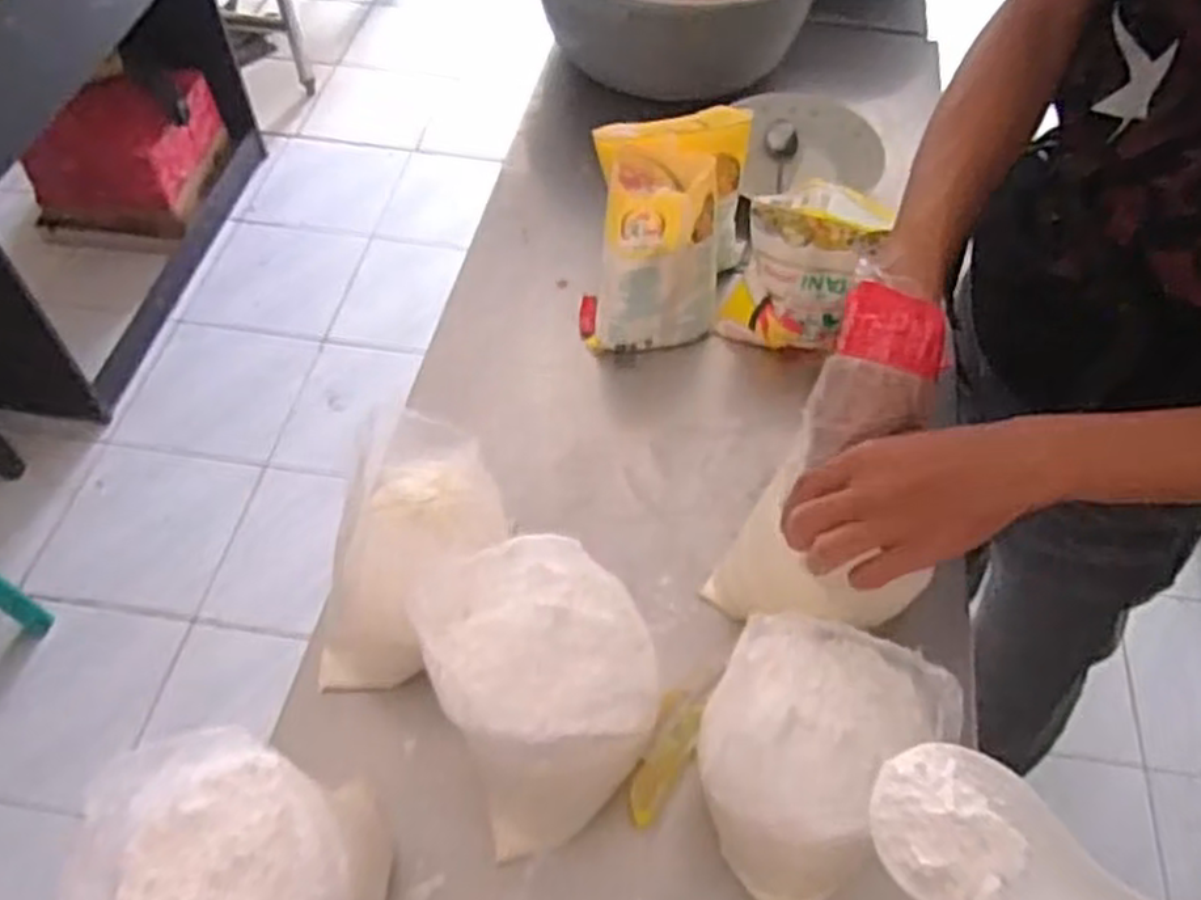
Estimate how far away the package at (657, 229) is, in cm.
92.0
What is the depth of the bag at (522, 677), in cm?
63.2
